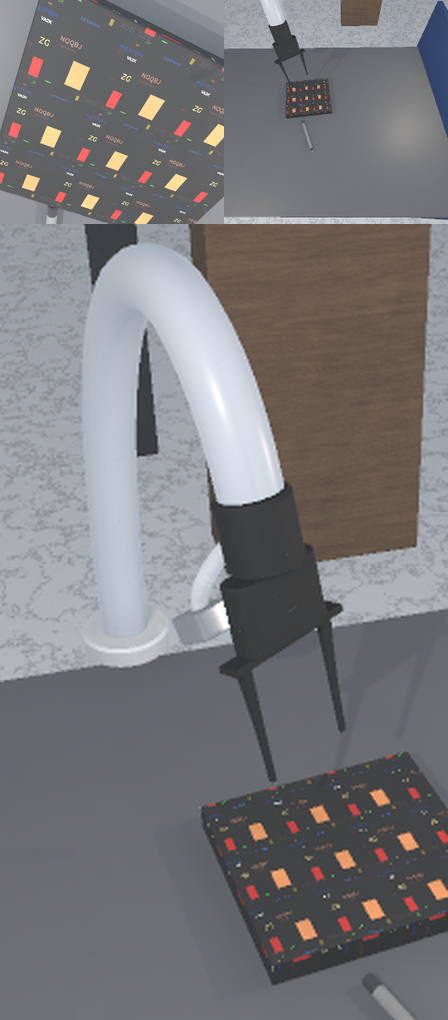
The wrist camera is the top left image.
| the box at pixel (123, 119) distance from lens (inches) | 7.0 |
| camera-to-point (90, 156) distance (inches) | 7.7 |
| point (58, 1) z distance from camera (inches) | 5.4 |
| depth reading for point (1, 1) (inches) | 6.3 |
